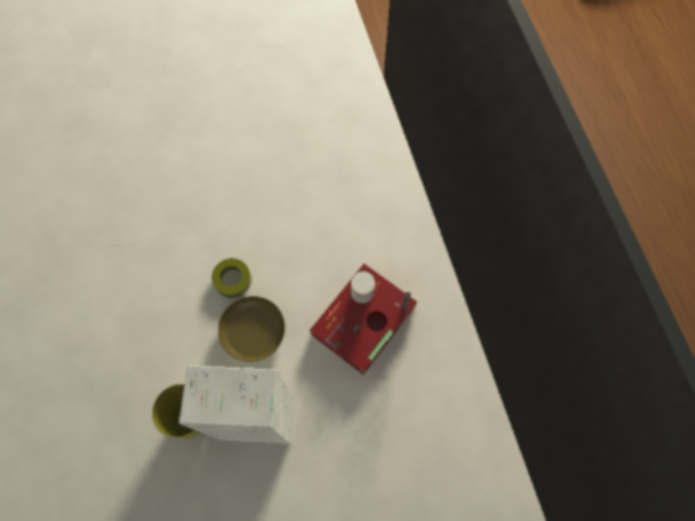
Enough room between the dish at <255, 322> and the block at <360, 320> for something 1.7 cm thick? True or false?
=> True
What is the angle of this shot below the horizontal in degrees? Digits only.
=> 70
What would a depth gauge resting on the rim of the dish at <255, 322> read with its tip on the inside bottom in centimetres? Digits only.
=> 1.7
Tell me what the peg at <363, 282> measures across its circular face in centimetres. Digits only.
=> 3.1
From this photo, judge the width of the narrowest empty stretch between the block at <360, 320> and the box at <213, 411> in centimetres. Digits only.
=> 8.4
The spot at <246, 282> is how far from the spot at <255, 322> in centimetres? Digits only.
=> 5.8
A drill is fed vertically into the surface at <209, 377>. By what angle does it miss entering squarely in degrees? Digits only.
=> 0
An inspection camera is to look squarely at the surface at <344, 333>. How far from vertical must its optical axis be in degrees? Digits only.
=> 0
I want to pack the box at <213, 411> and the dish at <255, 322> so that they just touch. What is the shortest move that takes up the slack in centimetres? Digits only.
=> 4.4
